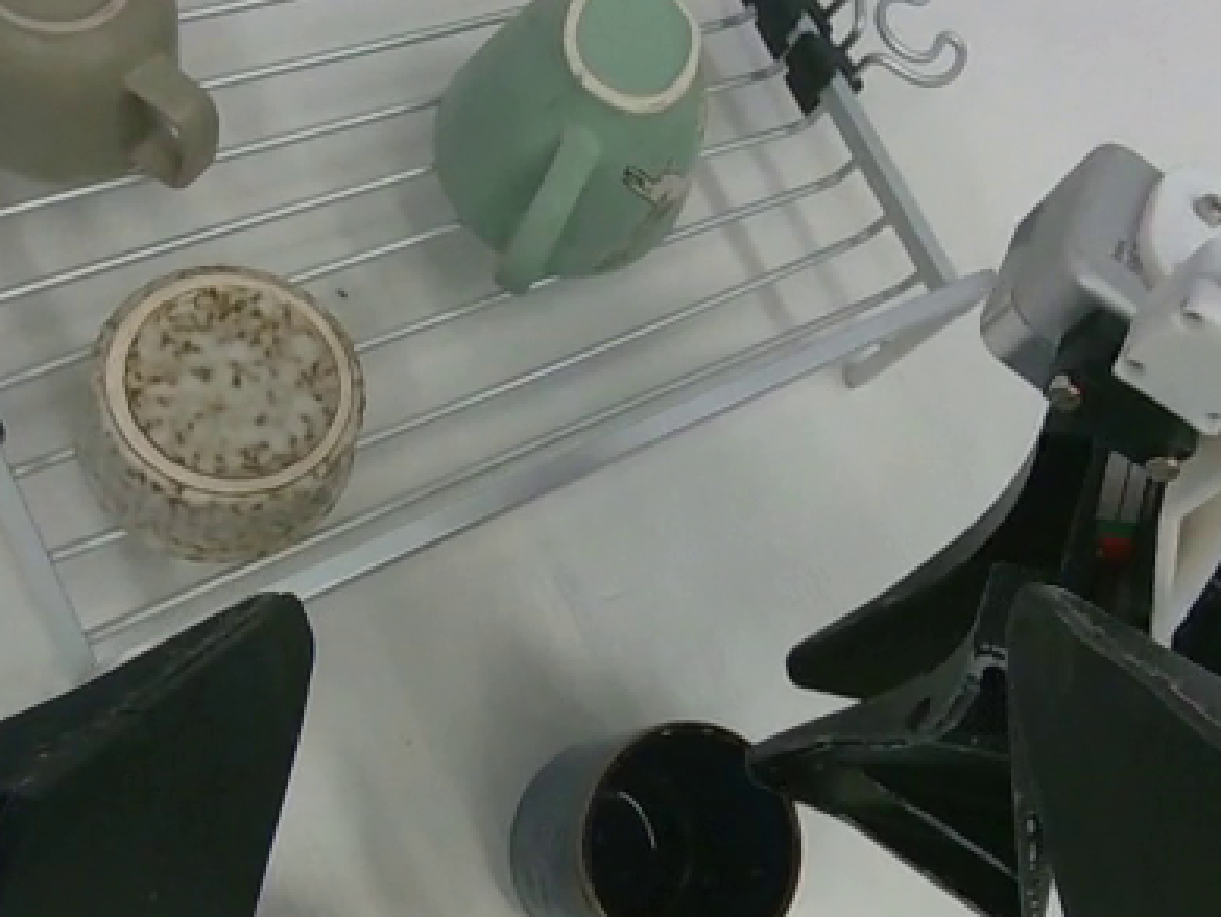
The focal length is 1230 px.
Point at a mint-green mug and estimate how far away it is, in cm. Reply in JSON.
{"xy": [583, 104], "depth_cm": 34.3}
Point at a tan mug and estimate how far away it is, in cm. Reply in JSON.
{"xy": [36, 10], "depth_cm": 29.5}
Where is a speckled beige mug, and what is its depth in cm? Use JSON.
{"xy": [230, 408], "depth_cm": 29.9}
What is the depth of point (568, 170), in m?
0.345
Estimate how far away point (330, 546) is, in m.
0.381
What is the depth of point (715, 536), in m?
0.435
